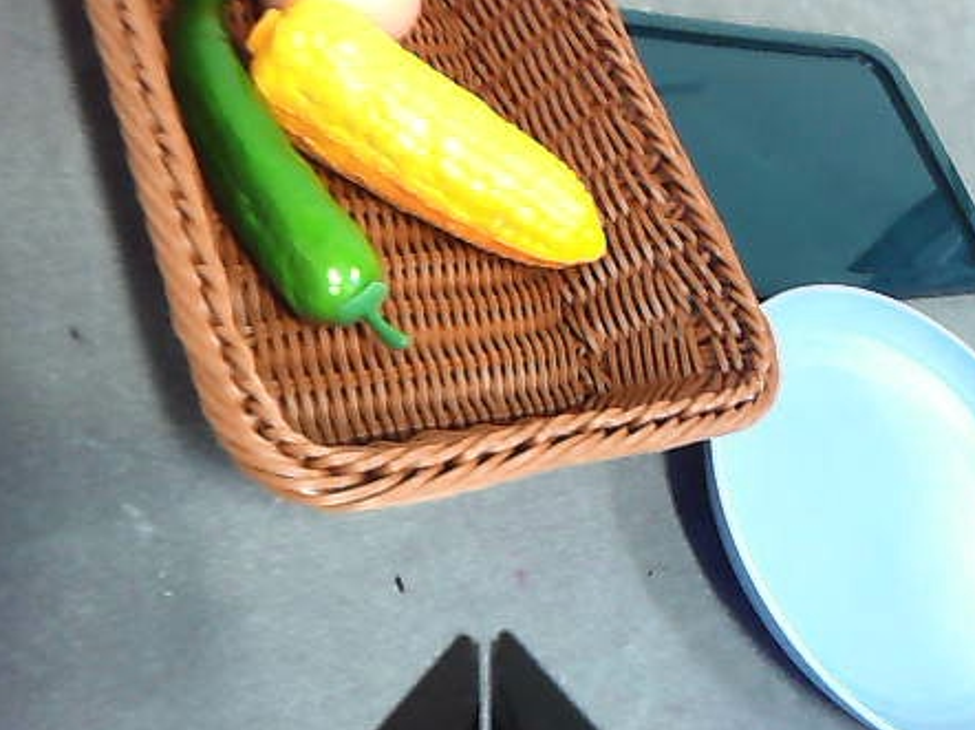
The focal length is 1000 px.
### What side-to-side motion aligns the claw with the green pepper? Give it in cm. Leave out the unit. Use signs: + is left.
+6.5

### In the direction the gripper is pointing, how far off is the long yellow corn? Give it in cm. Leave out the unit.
23.6

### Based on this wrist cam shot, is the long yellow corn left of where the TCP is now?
Yes

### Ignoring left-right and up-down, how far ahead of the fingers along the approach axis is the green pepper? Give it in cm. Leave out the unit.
21.0

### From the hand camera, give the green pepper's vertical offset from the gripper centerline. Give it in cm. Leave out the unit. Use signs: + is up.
+3.3

